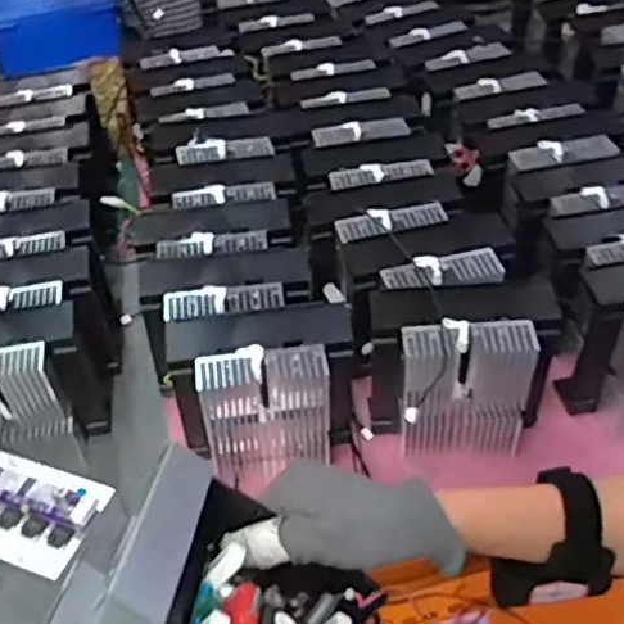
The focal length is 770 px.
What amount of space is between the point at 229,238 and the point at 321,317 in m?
0.128

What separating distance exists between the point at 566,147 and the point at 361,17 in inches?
13.59

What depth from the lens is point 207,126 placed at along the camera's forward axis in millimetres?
769

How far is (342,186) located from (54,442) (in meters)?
0.333

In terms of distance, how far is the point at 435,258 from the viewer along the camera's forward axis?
61.3cm

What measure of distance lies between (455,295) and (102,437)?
32.1 cm

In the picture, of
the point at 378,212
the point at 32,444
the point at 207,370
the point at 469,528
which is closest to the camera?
the point at 469,528

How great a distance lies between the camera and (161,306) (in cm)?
58.5

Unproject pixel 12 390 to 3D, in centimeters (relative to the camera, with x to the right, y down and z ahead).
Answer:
(-22.7, 6.0, 57.0)

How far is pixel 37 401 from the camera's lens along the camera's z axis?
57.9cm

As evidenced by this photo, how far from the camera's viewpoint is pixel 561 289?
24.69 inches

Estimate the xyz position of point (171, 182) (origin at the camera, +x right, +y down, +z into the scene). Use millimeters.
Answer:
(-129, -117, 716)

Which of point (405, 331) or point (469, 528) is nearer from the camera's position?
point (469, 528)

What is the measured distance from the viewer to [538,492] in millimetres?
446

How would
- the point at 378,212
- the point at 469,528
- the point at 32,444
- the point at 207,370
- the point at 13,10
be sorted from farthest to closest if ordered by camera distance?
1. the point at 13,10
2. the point at 378,212
3. the point at 32,444
4. the point at 207,370
5. the point at 469,528

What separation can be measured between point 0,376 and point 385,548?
12.50 inches

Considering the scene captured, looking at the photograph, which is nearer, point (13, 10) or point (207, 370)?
point (207, 370)

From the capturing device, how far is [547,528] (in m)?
0.438

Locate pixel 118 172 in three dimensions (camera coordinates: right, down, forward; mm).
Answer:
(-237, -169, 956)

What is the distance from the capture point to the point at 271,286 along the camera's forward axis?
0.600 m

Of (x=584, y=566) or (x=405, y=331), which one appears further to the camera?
(x=405, y=331)

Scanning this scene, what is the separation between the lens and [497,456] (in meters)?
0.610

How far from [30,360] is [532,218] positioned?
425 millimetres
